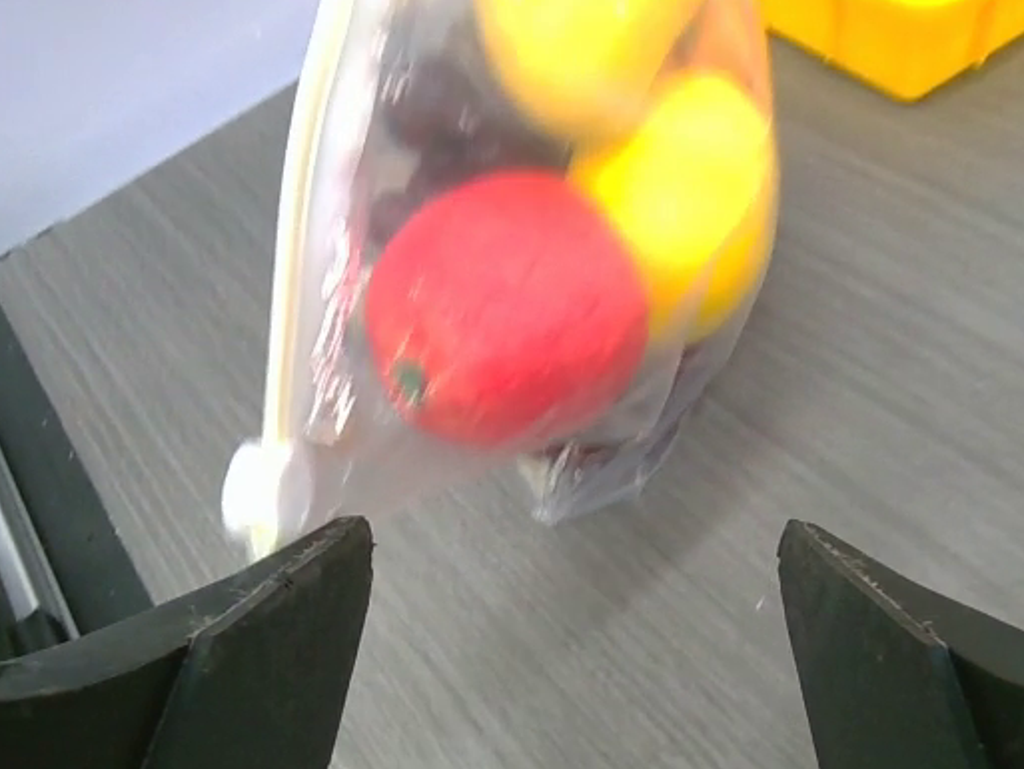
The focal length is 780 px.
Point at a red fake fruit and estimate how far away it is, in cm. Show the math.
Position in the image: (508, 298)
Edges: (453, 191), (556, 438)
Size in the image = sqrt((556 - 453)^2 + (438 - 191)^2) = 268 px
Actual size ≈ 6.2 cm
Distance = focal length * actual size / size in the image = 780 * 6.2 / 268 = 18.0 cm
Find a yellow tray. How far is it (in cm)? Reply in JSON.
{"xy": [907, 32], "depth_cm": 35.6}
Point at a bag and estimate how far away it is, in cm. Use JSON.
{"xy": [529, 198], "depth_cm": 18.5}
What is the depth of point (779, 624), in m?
0.266
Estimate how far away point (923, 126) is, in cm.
38.4
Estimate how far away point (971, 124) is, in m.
0.378
